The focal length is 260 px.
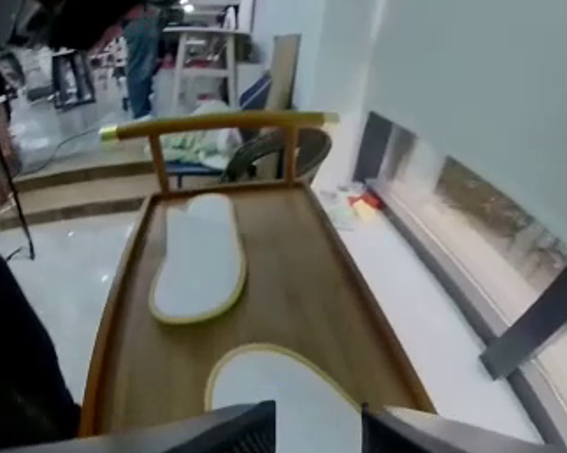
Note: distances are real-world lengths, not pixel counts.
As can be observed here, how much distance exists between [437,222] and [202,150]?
1.00 meters

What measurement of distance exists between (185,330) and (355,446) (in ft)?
0.64

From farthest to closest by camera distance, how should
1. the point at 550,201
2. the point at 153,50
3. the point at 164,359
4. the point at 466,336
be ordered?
the point at 153,50, the point at 466,336, the point at 550,201, the point at 164,359

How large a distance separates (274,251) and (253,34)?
3032mm

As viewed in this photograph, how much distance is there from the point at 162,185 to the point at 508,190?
2.162 ft

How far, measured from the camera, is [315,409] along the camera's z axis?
17.9cm

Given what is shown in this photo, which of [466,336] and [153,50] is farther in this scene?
[153,50]

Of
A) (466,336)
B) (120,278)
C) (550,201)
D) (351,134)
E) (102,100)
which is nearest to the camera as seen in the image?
(120,278)

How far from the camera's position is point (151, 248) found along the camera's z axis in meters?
0.37

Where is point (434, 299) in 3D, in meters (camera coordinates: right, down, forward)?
(0.433, 0.200, 0.664)

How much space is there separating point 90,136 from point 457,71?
2.70m

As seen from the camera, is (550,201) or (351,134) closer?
(550,201)

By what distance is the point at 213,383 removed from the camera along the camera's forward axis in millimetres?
197

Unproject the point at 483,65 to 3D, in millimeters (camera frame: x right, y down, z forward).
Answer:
(413, -370, 453)

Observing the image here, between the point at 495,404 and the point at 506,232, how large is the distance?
0.49m

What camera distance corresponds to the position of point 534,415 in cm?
34.6

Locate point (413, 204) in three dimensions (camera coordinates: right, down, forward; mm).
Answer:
(529, -103, 1020)

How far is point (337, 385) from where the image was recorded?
0.668 ft

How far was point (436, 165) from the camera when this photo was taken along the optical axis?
0.93m

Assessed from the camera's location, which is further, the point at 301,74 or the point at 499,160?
the point at 301,74

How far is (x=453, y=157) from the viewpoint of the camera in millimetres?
562

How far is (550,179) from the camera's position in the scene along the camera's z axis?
0.33 meters

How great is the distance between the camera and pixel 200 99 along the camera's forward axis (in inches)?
84.08
